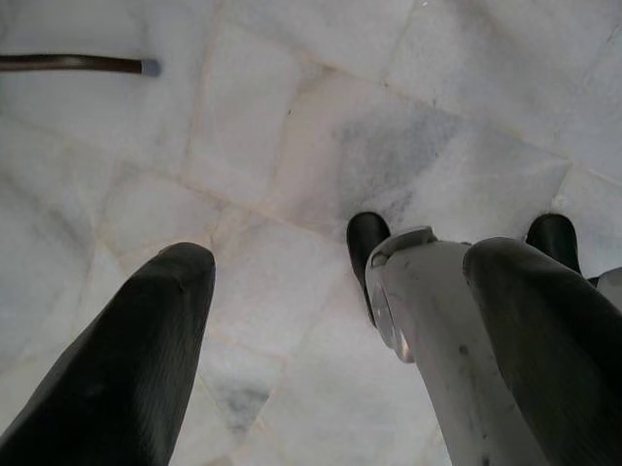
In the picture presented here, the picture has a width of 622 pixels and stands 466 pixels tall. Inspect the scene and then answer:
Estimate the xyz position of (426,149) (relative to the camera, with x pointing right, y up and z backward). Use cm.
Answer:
(17.1, 13.0, -61.1)

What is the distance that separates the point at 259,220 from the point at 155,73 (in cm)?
28.4

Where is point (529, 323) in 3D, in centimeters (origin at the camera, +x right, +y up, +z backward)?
(4.1, -1.8, -7.6)

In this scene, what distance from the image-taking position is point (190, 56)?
61.3cm

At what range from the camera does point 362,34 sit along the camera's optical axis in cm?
59.2

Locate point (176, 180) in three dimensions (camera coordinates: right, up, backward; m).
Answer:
(-0.228, 0.088, -0.643)

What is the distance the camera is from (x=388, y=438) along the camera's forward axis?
0.68 m

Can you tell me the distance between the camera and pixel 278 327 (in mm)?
667

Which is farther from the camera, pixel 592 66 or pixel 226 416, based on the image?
pixel 226 416

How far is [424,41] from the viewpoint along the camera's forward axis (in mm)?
589

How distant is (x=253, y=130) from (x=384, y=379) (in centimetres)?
46.5

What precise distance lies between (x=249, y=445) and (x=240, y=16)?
2.371 feet

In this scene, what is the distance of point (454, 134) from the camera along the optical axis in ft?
1.99

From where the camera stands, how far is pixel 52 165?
656 millimetres

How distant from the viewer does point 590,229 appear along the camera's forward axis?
0.62 metres

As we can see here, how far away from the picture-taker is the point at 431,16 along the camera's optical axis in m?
0.58

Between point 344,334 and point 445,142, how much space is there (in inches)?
13.77

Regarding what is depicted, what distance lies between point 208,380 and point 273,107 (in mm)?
478

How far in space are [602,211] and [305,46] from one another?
52.6 centimetres
